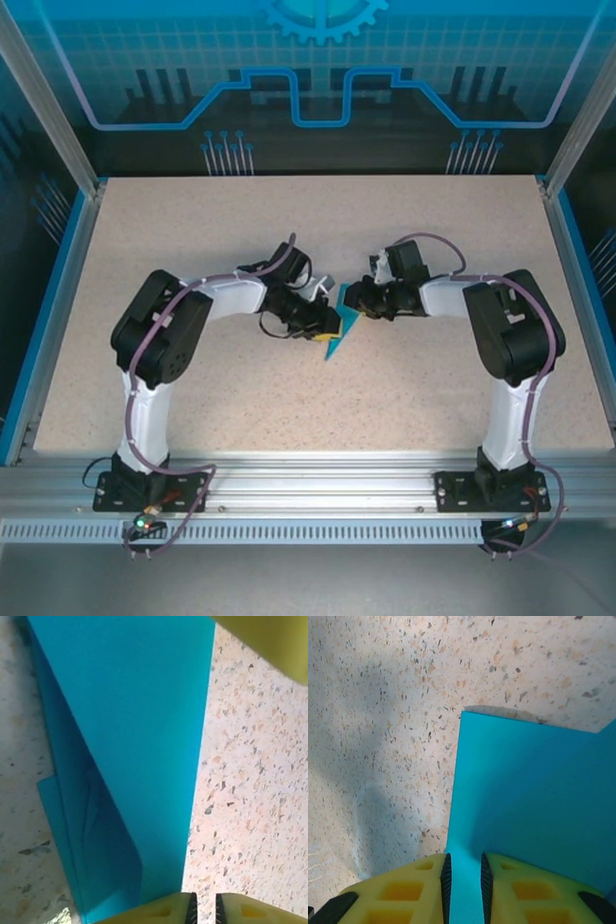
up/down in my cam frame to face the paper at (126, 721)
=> up
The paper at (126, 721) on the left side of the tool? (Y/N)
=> Y
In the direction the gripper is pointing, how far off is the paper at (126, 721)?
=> ~1.2 centimetres
